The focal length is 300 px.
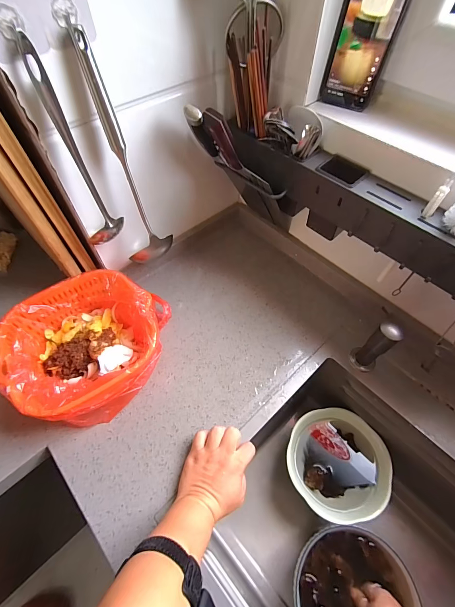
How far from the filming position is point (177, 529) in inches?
12.73

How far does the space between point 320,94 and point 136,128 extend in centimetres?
29.8

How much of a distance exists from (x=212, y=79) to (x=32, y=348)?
1.776 feet

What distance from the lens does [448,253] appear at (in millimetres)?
377

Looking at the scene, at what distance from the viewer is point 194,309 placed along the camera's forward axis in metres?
0.61

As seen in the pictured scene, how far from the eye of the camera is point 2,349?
1.503ft

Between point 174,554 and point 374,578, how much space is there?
0.41 metres

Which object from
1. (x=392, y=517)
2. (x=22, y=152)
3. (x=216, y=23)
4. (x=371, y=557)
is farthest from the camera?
(x=392, y=517)

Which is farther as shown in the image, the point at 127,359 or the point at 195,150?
the point at 195,150

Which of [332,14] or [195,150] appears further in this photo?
[195,150]

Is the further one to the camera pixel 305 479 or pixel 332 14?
pixel 305 479

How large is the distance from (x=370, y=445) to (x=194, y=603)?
1.456 feet

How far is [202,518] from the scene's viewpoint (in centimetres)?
36.3

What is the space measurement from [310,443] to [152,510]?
349 mm

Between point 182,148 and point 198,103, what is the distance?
0.240 ft

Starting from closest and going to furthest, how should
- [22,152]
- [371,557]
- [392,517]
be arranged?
[22,152] < [371,557] < [392,517]

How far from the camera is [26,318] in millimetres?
517

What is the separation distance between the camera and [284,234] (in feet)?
2.22

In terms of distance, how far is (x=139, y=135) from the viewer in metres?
0.44

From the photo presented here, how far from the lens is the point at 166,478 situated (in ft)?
1.44

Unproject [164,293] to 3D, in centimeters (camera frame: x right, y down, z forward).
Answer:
(-13.3, -2.1, 62.7)

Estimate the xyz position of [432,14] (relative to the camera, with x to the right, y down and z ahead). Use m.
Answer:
(0.255, -0.358, 0.367)

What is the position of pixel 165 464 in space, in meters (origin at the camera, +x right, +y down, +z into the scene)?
(-0.094, 0.244, 0.449)
